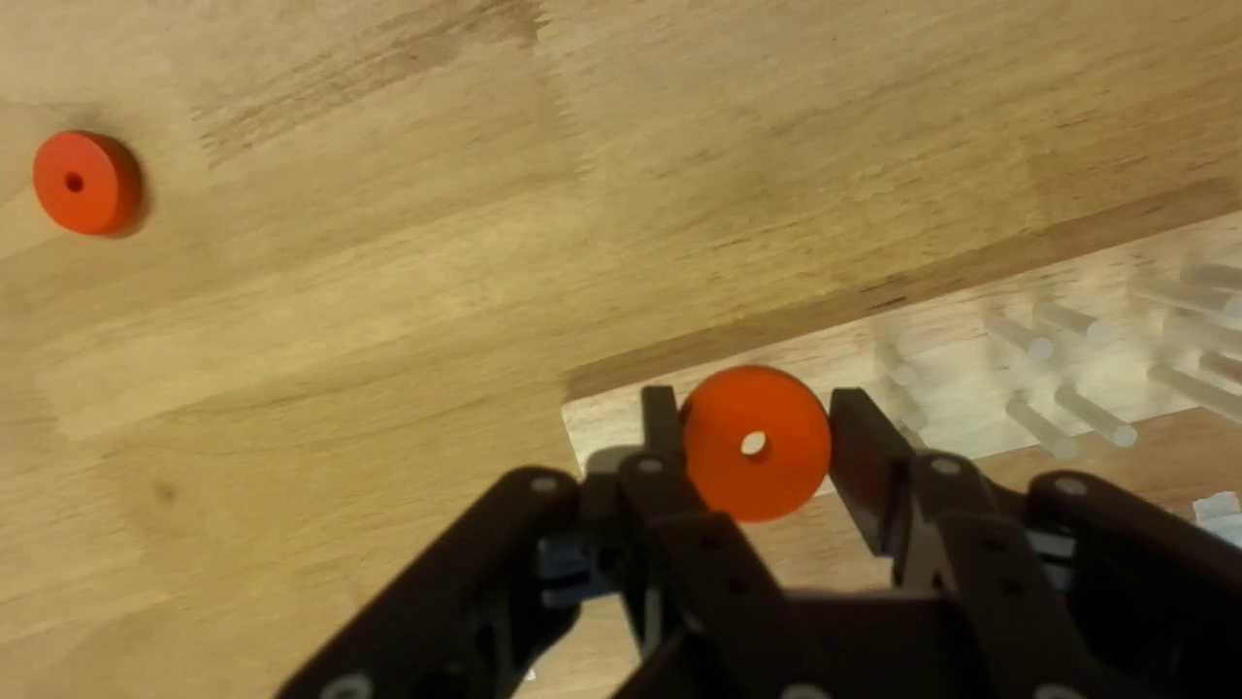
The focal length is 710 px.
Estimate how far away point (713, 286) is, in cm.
24.0
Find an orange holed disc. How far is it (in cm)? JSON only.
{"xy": [791, 438], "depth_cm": 16.6}
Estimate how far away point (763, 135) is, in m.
0.228
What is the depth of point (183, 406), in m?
0.282
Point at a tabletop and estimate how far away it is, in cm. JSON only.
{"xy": [319, 389], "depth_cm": 27.1}
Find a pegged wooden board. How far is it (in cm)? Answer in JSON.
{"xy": [611, 417], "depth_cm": 24.3}
